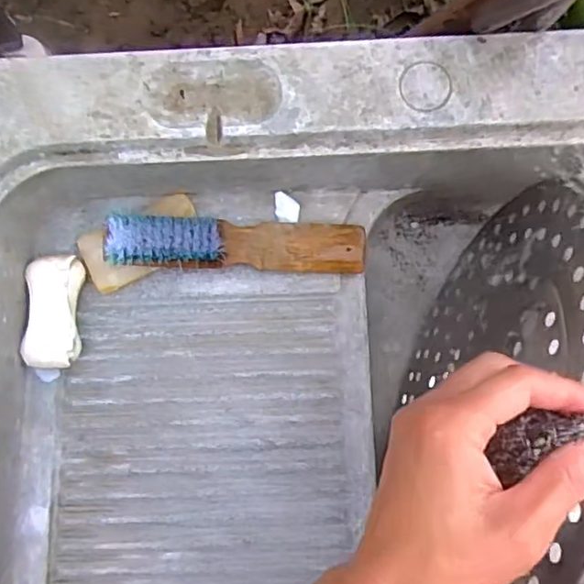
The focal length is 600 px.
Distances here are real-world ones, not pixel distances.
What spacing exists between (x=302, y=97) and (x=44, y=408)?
1.043 feet

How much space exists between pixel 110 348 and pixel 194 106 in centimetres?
20.7

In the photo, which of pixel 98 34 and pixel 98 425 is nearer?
pixel 98 425

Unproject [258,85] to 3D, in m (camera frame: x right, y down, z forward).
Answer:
(-0.024, -0.150, 0.438)

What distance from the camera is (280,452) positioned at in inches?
18.70

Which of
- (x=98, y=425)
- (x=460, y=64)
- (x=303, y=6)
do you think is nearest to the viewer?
(x=460, y=64)

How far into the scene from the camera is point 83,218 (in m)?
0.511

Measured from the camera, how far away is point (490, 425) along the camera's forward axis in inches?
10.06

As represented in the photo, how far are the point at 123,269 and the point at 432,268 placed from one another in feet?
0.984

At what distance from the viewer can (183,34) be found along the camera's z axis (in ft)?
4.419

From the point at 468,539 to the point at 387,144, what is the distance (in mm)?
281

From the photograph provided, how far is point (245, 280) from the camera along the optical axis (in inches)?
20.08

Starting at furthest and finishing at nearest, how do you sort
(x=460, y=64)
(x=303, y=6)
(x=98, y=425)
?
(x=303, y=6)
(x=98, y=425)
(x=460, y=64)

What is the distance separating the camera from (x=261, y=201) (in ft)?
1.687

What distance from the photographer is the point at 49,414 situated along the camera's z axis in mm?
486

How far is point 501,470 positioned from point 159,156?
1.000 feet

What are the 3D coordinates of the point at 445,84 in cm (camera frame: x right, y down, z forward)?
(10.7, -14.5, 42.9)

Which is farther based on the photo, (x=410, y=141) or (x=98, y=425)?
(x=98, y=425)

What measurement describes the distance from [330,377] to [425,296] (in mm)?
167

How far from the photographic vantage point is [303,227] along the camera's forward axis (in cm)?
50.1

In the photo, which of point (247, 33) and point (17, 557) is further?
point (247, 33)

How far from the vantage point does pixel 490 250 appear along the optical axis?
48.2 centimetres

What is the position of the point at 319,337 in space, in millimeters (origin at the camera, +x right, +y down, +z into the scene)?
(22, 38, 501)
